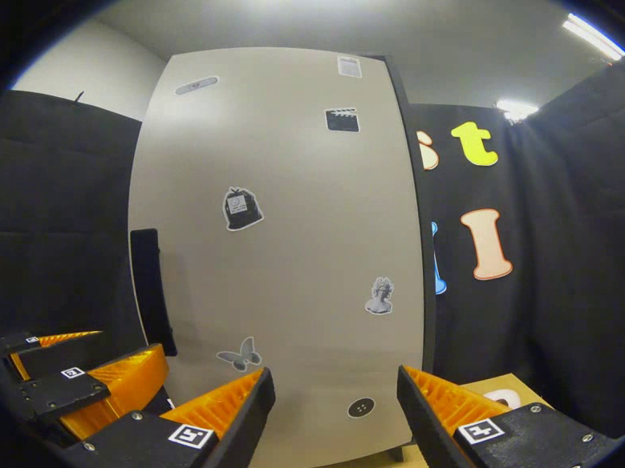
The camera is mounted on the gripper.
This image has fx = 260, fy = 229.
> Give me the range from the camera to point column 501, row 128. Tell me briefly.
Around 38.5 inches.
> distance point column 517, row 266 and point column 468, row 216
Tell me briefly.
roughly 11.9 inches
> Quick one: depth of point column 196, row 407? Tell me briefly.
Maybe 2.9 inches.
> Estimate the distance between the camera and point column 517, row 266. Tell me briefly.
The depth is 29.8 inches.
